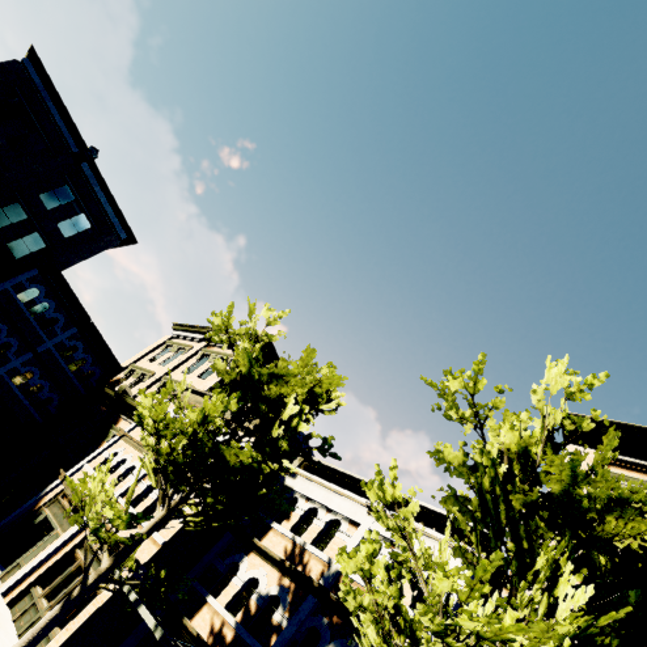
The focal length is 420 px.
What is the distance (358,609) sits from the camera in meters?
6.78

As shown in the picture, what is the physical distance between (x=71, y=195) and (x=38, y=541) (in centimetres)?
1980

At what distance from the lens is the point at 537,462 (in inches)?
273

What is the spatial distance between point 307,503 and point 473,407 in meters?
8.10

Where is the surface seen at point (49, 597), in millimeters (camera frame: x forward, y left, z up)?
(12066, 8463, -8452)

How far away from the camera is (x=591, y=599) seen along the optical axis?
19.3 ft

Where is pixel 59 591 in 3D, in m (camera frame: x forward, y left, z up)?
(12.17, 8.19, -8.30)

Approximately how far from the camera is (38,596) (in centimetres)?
1203

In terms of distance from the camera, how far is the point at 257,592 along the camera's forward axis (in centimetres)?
1167

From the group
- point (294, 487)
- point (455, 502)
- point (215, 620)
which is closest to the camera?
point (455, 502)

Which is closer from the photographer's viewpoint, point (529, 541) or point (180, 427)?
point (529, 541)

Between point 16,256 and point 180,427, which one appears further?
point 16,256

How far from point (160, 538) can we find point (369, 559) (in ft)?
27.5

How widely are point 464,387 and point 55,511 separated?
1660 cm

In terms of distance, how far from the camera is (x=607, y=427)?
13251mm

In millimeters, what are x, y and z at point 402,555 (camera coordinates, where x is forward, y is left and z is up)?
(8370, -1558, -4692)

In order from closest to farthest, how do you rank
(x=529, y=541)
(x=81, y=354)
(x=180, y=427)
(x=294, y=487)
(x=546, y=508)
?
(x=529, y=541)
(x=546, y=508)
(x=180, y=427)
(x=294, y=487)
(x=81, y=354)

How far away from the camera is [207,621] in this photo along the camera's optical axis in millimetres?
11375

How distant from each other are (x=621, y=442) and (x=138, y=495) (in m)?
15.9

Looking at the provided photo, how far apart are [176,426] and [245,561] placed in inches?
244

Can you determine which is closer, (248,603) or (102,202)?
(248,603)

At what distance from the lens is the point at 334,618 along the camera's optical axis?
34.3 feet

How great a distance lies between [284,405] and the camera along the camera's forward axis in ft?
35.1
